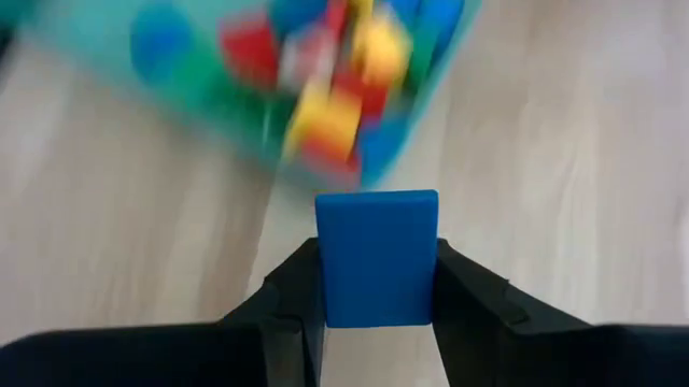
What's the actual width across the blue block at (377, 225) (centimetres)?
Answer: about 2.9 centimetres
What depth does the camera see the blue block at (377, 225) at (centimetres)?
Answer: about 8.4 centimetres
